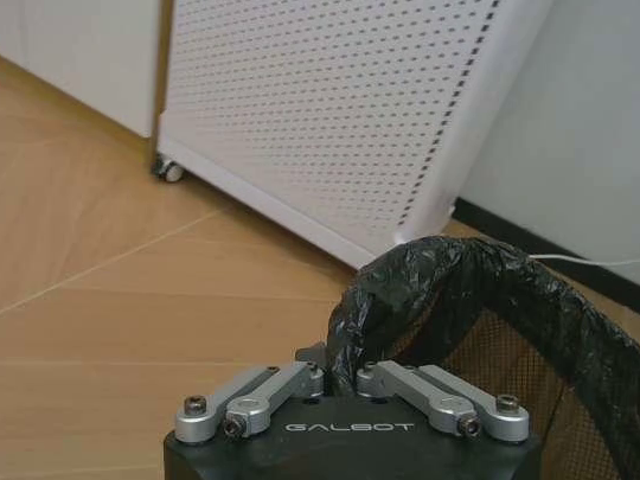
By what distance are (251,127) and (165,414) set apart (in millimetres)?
482

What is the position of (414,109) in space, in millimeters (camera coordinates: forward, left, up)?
(652, -129, 179)

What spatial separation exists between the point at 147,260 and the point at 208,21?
0.407 m

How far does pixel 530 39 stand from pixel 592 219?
18.52 inches

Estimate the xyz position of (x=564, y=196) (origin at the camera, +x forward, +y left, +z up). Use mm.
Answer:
(1049, -543, 97)

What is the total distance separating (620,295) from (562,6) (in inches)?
24.73

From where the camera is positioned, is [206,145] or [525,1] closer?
[525,1]

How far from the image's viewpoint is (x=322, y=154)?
0.752m

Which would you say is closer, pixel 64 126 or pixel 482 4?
pixel 482 4

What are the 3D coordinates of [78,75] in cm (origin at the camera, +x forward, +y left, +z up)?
(97.9, 50.9, 34.8)

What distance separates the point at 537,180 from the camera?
1067 millimetres

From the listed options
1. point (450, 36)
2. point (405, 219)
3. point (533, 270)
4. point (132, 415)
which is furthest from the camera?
point (405, 219)

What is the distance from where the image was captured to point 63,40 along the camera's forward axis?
3.154 ft

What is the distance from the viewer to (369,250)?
2.536 feet

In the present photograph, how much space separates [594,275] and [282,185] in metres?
0.751

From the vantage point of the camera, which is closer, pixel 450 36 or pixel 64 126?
pixel 450 36

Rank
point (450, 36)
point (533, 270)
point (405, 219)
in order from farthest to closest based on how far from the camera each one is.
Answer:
point (405, 219) → point (450, 36) → point (533, 270)

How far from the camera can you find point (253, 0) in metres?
0.719

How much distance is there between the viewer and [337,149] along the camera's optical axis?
0.736 m

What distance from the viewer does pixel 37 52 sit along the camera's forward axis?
1.019 meters

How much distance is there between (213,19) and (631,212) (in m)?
0.912

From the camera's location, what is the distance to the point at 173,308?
689 mm

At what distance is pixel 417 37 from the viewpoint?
615 mm
